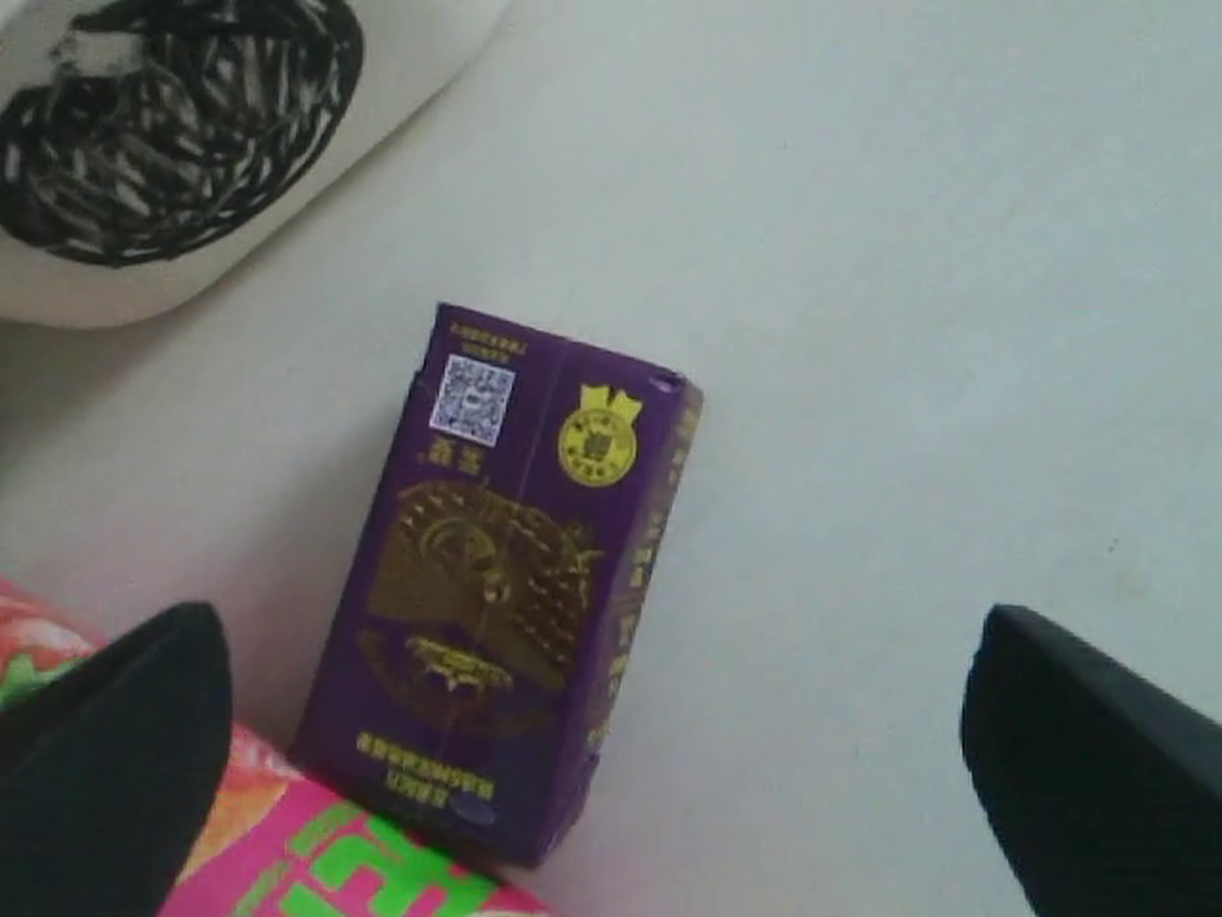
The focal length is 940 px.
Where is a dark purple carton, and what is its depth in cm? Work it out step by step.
Position in the image: (505, 581)
Opposite edges: (420, 830), (580, 343)
Size in pixels = sqrt((580 - 420)**2 + (830 - 343)**2) = 513 px
Actual size ~ 8.5 cm
Depth = focal length * actual size / size in pixels = 940 * 8.5 / 513 = 15.6 cm
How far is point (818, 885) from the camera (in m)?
0.18
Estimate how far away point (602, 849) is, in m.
0.18
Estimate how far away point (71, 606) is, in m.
0.22
